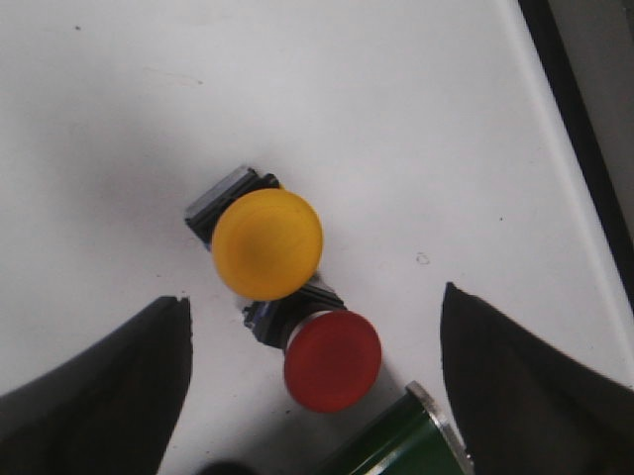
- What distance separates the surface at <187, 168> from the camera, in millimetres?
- 221 millimetres
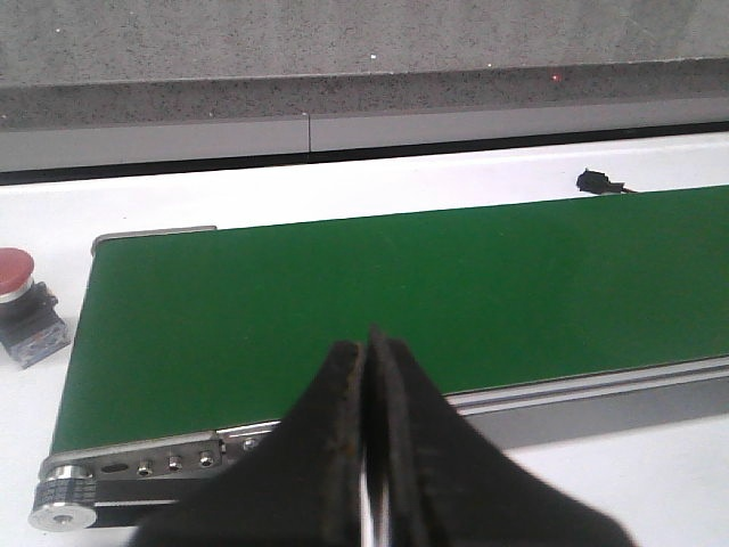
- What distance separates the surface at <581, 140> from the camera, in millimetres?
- 617 millimetres
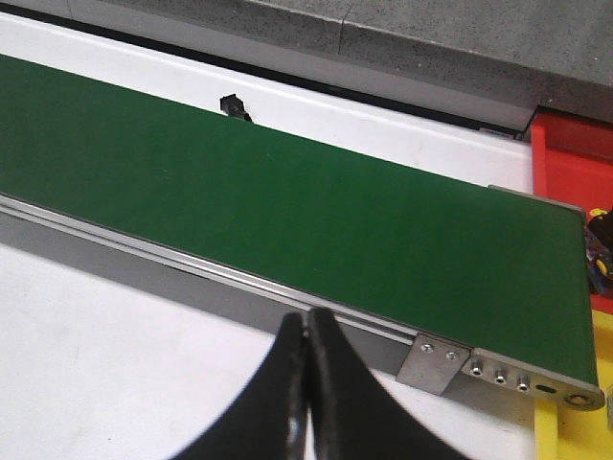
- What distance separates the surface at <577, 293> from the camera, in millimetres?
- 325 millimetres
